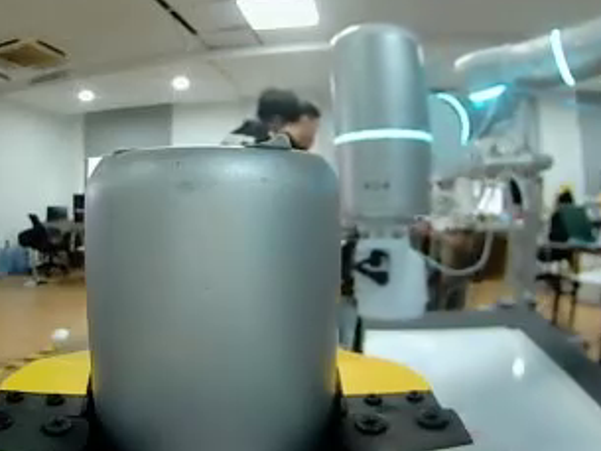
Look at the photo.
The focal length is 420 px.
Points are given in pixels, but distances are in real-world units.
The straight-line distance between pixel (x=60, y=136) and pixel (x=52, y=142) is seventeen centimetres.
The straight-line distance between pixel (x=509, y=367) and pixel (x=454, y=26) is three hundred seventy-four centimetres.
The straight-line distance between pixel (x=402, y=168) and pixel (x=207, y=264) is thirty-three centimetres.
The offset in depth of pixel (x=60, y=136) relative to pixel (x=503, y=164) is three hundred twenty-two centimetres.
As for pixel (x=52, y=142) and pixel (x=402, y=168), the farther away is pixel (x=52, y=142).
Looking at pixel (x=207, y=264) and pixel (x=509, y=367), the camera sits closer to pixel (x=207, y=264).
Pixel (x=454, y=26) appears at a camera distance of three hundred forty-four centimetres.
